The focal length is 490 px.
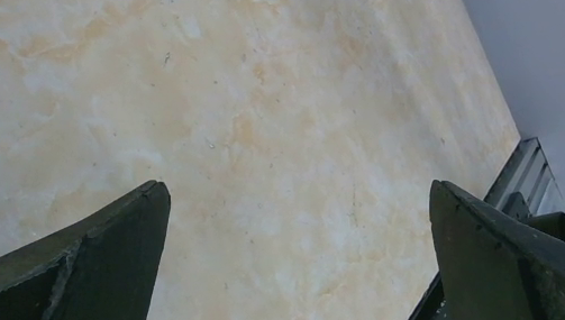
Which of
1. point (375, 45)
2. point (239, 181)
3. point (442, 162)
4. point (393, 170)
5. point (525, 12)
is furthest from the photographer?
point (525, 12)

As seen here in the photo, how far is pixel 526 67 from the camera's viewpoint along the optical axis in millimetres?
756

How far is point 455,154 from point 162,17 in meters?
0.367

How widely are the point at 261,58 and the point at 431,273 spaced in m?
0.233

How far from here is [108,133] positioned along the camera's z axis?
0.225m

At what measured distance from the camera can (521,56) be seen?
29.69 inches

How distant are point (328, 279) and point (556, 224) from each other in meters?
0.310

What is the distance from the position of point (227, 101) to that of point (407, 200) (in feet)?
0.659

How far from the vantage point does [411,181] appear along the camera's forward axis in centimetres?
42.9

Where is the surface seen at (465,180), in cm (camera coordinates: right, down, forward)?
(19.7, 2.2, 51.9)

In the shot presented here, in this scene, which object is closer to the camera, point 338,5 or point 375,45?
point 338,5

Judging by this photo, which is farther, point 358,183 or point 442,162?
point 442,162

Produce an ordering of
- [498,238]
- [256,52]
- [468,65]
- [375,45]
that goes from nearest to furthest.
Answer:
[498,238], [256,52], [375,45], [468,65]

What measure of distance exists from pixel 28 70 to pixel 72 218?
0.215 ft

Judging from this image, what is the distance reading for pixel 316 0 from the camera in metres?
0.395

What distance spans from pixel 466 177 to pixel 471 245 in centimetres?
44.3

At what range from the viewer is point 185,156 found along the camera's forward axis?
0.836 feet

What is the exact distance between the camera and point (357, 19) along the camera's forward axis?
438 mm

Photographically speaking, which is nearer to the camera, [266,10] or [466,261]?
[466,261]

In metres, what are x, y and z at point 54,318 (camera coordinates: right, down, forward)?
(-0.038, 0.026, 0.083)

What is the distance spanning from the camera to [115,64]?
0.779 ft

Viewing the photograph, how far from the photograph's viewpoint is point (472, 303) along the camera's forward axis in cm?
11.2

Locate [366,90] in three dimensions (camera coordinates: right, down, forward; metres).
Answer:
(0.073, -0.061, 0.417)
